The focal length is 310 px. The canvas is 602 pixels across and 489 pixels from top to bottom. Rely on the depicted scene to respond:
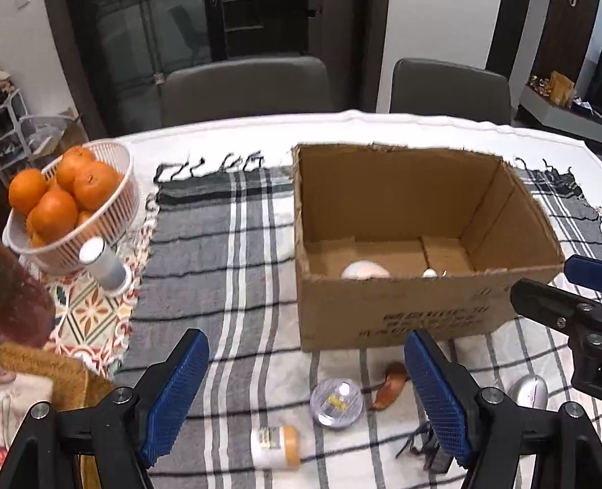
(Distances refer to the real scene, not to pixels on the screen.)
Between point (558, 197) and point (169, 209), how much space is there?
2.399 feet

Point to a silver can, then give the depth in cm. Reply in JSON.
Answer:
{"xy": [104, 262], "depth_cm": 32.0}

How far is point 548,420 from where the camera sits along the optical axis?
0.053 m

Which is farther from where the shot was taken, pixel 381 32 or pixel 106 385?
pixel 381 32

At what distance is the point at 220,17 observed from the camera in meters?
1.110

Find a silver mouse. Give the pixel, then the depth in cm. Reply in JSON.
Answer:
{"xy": [530, 392], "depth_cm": 24.0}

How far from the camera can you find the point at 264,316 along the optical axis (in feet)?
1.114

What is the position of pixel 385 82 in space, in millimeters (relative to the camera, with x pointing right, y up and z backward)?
(412, 803, -1357)

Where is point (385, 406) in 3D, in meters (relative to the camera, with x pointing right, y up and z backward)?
(0.082, -0.158, -0.266)

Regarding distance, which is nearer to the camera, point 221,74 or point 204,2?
point 221,74

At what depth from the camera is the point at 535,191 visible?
48.3cm

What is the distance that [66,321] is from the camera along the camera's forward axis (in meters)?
0.329

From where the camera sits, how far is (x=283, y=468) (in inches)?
9.33

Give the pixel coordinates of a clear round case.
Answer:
(337, 403)

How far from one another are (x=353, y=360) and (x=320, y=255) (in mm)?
133

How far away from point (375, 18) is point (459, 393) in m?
1.489

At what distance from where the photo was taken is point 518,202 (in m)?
0.267

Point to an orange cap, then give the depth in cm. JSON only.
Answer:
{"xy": [293, 447], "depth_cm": 22.0}

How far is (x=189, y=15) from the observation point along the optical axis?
109.6 centimetres

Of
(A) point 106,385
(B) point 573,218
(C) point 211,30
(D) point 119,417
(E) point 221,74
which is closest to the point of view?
(D) point 119,417

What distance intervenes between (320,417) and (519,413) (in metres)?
0.230

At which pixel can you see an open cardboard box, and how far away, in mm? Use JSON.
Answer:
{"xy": [417, 308], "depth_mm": 229}
